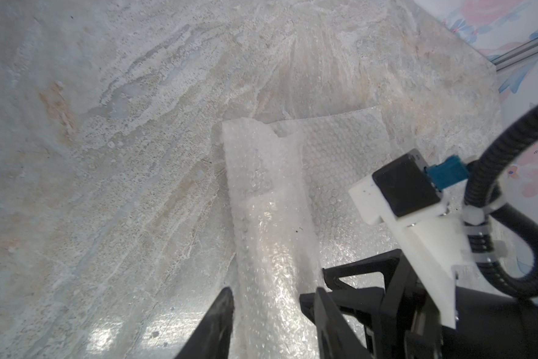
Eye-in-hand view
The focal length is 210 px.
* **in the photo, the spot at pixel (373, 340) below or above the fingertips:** below
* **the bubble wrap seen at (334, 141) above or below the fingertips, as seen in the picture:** above
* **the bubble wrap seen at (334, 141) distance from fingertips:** 0.260m
